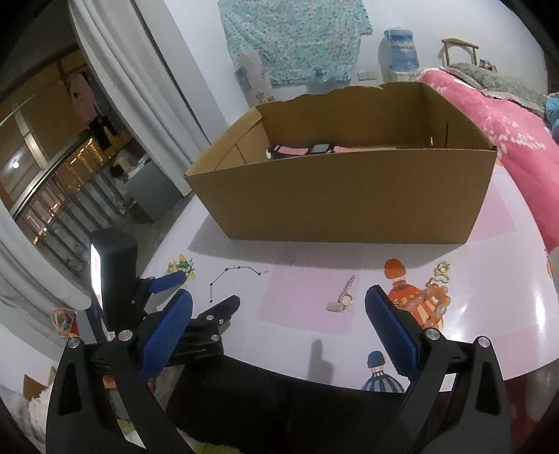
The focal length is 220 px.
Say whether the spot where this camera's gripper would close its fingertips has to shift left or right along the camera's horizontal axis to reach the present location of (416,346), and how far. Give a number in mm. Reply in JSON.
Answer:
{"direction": "right", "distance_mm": 51}

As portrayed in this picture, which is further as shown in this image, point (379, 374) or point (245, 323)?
point (245, 323)

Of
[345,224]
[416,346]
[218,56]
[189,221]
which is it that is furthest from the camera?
[218,56]

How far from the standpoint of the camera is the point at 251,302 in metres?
0.22

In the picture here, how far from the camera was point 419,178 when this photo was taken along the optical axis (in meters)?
0.13

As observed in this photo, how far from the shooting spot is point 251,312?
21.3 cm

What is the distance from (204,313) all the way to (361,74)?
2.13 m

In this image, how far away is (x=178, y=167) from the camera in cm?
138.9

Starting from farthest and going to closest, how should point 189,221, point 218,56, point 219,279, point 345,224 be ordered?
point 218,56
point 189,221
point 219,279
point 345,224

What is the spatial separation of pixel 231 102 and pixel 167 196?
1.02m

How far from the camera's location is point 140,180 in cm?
124.2

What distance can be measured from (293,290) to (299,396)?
0.11 meters

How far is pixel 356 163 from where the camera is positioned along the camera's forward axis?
0.14 m

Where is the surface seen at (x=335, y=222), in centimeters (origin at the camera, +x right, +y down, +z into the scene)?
(5.7, -0.8, 20.4)

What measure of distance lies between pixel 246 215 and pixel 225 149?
111 mm

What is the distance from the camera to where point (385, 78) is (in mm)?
1399

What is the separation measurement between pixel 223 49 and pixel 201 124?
2.610 feet

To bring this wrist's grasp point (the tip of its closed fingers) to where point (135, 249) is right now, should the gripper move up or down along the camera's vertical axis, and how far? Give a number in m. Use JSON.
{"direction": "up", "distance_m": 0.023}

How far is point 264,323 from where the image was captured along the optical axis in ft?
0.65

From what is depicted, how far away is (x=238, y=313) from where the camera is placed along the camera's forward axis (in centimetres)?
21.7

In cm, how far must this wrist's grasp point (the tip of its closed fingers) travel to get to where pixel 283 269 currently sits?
10.6

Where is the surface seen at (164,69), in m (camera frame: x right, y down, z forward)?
(-0.928, -1.329, 1.212)

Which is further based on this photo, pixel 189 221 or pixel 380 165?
pixel 189 221

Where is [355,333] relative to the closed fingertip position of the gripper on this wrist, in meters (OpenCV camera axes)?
(0.066, 0.052, 0.032)

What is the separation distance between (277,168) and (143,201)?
1.49 meters

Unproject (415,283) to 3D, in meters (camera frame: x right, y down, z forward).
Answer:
(0.130, 0.049, 0.167)

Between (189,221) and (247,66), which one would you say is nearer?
(189,221)
